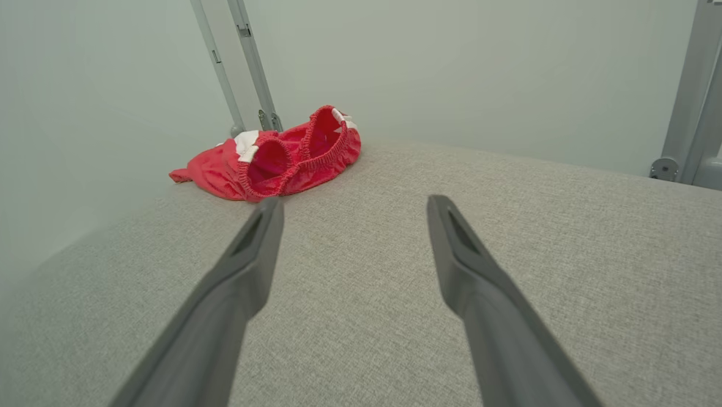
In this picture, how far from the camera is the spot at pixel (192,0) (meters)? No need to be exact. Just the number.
0.85
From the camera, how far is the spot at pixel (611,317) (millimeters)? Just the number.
221
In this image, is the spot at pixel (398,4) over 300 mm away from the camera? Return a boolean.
True
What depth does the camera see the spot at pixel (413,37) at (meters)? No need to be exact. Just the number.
0.72
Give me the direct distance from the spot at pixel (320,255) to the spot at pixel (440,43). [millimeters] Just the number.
557
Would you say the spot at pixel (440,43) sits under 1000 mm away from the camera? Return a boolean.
True
